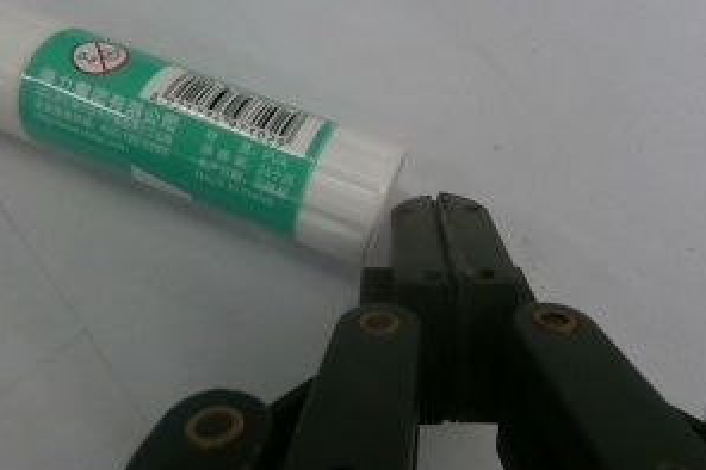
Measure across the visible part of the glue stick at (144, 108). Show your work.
True span ~ 2.3 cm
Opposite edges: (121, 170), (162, 61)
Span in the image = sqrt((162 - 121)**2 + (170 - 61)**2) = 116 px
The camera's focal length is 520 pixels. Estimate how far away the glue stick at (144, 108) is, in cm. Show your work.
Distance from the camera = focal length * true span / span in the image = 520 * 2.3 / 116 = 10.3 cm
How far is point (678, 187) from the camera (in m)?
0.122
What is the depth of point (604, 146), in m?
0.123
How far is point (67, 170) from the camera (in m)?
0.117
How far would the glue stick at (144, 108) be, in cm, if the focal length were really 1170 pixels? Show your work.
Distance from the camera = focal length * true span / span in the image = 1170 * 2.3 / 116 = 23.2 cm
